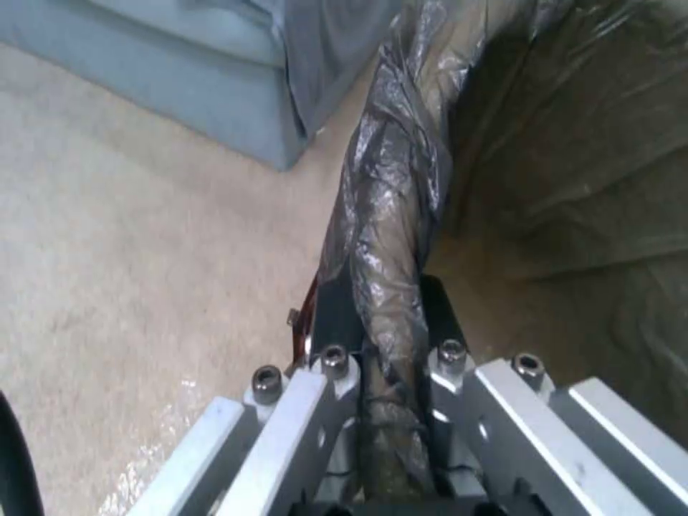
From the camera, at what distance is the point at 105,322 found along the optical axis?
558 mm

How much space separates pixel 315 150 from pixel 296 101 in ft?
0.63

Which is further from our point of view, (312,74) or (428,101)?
(312,74)

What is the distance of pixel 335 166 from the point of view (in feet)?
2.36

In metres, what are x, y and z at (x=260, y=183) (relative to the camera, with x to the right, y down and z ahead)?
(-0.170, -0.120, 0.715)

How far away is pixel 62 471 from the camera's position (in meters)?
0.45

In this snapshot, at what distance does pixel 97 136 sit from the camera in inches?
29.98

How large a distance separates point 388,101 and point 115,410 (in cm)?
53.9

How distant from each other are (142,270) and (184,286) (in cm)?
8.6

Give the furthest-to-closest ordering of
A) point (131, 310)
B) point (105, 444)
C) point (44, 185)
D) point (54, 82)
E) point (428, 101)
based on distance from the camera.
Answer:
point (54, 82) → point (44, 185) → point (131, 310) → point (105, 444) → point (428, 101)

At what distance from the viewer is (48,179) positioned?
2.253 ft

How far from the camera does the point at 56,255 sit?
61.4 cm

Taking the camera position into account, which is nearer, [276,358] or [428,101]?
[428,101]

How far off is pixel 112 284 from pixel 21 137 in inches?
15.56

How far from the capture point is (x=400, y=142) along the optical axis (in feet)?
0.41

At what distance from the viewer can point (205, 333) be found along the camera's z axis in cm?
55.3

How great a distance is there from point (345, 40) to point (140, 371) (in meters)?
0.56

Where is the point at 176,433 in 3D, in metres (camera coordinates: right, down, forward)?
(-0.231, 0.179, 0.478)

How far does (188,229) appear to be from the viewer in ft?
2.15

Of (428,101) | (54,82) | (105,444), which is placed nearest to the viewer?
(428,101)

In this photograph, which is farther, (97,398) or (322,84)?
(322,84)

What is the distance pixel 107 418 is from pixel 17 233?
354mm

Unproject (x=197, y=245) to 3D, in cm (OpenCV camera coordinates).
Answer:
(-26.8, -2.2, 63.7)
